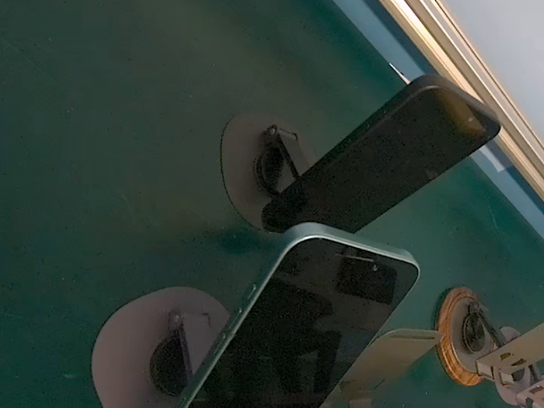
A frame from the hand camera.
The z-distance from the camera to the spot at pixel 210,49 is 15.0 inches.
The camera sees the spot at pixel 515,205 at a depth of 23.2 inches.
The spot at pixel 120,350 and the spot at pixel 210,49 are 7.5 inches apart.
The camera sees the spot at pixel 120,350 at a depth of 11.6 inches.
Relative to the camera, the spot at pixel 488,149 sits at a depth of 21.5 inches.
Seen from the camera, the spot at pixel 347,167 lies at a depth of 11.4 inches.
